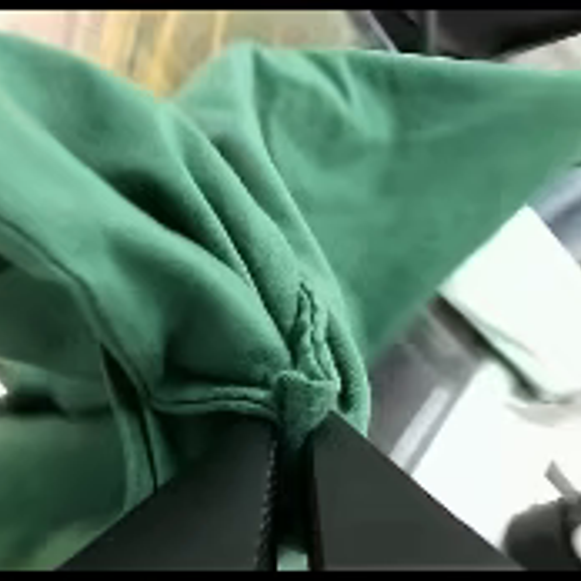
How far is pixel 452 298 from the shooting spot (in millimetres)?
1004

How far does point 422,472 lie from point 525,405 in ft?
0.792

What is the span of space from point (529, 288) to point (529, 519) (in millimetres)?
316

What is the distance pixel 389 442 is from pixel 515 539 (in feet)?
0.528

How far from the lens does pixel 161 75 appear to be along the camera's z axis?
2.909 ft

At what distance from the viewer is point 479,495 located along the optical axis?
88.0 centimetres

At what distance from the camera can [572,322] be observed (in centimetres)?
101.5

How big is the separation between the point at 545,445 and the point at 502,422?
2.37 inches

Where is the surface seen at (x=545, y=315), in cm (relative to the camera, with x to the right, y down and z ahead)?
(32.4, 3.2, 101.9)

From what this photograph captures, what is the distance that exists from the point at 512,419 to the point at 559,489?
0.097 metres

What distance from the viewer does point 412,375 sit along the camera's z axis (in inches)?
36.07

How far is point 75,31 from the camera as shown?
0.839 m

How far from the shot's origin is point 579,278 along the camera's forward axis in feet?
3.484

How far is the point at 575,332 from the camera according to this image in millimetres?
1015

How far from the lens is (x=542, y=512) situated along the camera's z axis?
2.673 ft

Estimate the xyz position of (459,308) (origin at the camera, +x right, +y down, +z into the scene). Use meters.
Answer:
(0.212, 0.023, 1.010)

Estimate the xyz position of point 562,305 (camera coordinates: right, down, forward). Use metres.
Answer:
(0.347, 0.019, 1.024)
